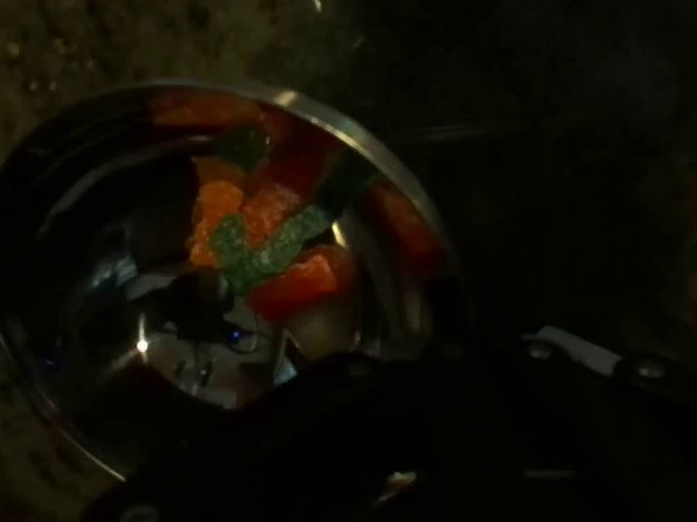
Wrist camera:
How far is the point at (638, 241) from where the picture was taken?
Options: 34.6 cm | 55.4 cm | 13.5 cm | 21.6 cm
34.6 cm
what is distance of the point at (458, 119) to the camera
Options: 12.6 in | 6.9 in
12.6 in
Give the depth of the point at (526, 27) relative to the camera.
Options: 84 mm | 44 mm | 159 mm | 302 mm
302 mm
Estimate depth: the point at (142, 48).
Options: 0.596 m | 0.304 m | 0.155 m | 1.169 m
0.304 m
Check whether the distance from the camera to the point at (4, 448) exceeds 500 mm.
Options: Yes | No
No
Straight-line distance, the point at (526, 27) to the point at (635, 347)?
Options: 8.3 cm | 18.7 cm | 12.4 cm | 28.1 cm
18.7 cm
